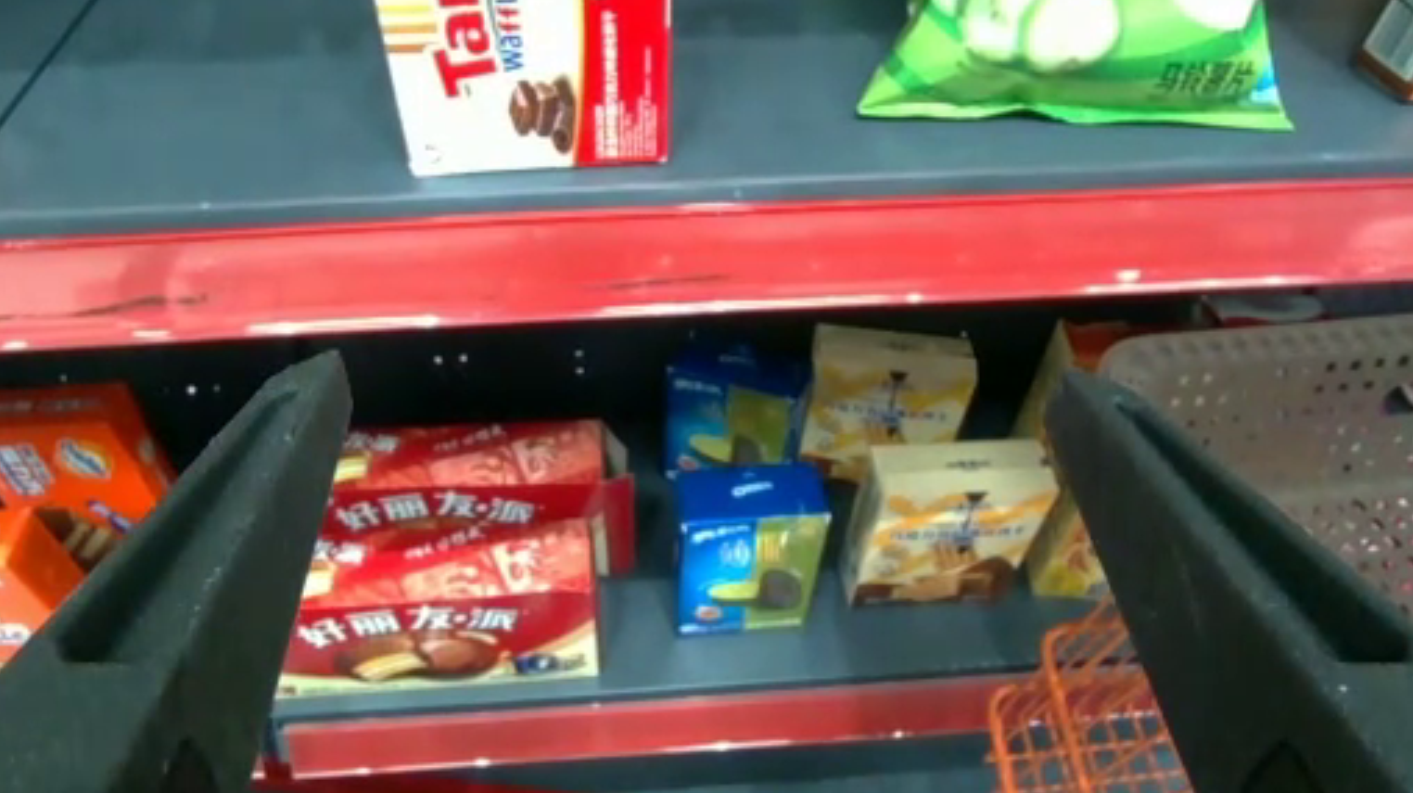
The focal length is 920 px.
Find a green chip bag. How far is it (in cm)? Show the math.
Location: (1063, 12)
Edge pixels: (913, 12), (1264, 23)
Apparent size = sqrt((1264 - 913)^2 + (23 - 12)^2) = 351 px
Actual size: about 13.1 cm
Depth = focal length * actual size / apparent size = 920 * 13.1 / 351 = 34.3 cm
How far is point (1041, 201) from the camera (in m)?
0.32
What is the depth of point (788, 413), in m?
0.64
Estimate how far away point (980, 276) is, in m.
0.32
